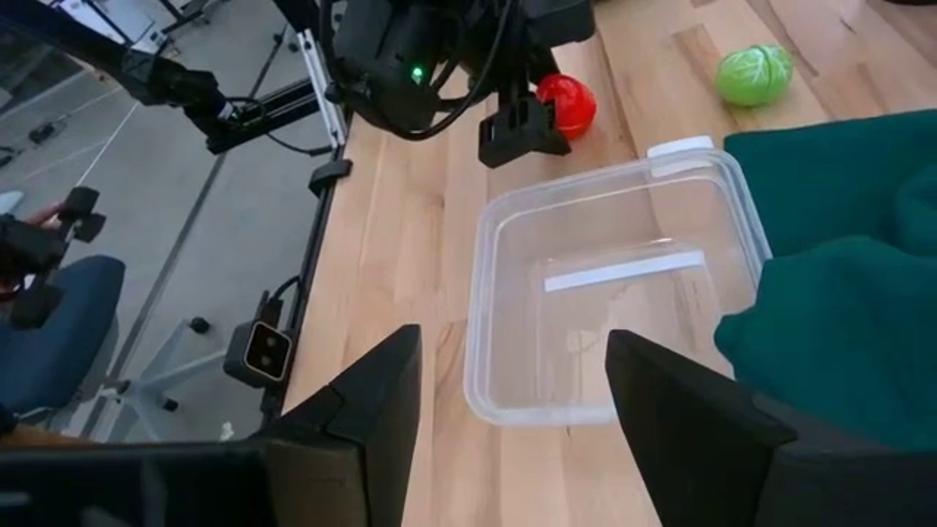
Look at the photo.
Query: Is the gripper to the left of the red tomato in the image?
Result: Yes
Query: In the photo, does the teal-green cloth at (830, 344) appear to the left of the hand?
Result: No
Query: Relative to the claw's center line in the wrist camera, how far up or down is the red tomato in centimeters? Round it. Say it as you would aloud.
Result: Up six centimetres
